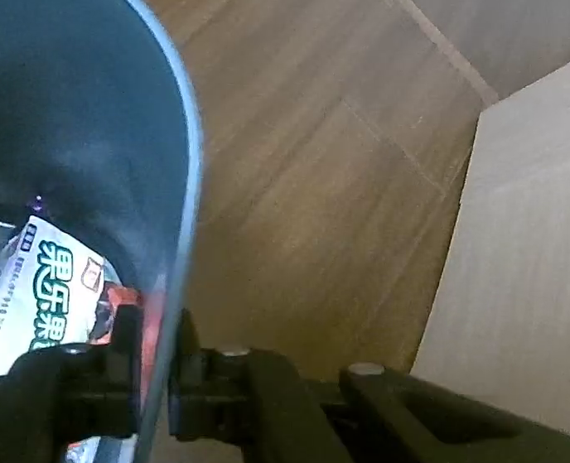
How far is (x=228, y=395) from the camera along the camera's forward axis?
0.10 m

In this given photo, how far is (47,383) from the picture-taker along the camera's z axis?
82mm

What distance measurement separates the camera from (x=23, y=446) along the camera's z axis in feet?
0.20

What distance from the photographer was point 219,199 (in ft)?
2.03

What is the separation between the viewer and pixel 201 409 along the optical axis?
9.5cm
